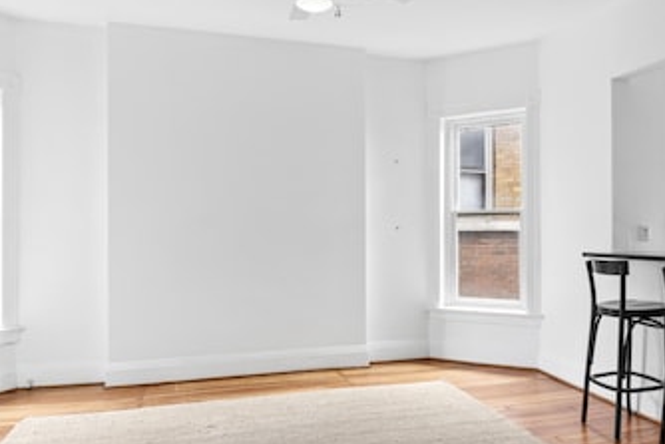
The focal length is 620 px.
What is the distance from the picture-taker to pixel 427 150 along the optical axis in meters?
5.85

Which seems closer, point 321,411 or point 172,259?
point 321,411

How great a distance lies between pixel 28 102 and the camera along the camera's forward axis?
5.09m

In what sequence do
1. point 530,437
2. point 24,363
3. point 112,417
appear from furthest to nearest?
point 24,363 > point 112,417 > point 530,437

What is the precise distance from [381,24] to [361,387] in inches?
111

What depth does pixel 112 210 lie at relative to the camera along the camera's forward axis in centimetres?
505

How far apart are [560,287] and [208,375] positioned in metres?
2.97

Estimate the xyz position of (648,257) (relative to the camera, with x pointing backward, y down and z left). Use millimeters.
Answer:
(-3611, 217, -1915)

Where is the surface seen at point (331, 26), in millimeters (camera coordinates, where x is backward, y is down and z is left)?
(-5017, -1552, -8)

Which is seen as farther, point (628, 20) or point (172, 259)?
point (172, 259)

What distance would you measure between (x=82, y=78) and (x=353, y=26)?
221 centimetres

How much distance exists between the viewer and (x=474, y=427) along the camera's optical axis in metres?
3.72

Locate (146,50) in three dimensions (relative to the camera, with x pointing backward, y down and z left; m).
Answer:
(-5.12, -1.36, 1.46)

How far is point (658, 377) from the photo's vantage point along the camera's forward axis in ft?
12.6

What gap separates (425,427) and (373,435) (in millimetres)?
344

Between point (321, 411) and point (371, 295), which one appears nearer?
point (321, 411)

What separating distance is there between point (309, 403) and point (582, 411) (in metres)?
1.84

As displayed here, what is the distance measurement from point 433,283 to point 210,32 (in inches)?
116

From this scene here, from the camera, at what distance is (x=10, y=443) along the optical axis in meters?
3.69

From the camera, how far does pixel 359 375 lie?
17.0ft

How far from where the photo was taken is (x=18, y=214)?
5.04m

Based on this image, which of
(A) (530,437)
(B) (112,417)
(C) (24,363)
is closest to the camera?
(A) (530,437)

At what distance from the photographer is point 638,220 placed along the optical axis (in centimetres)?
438
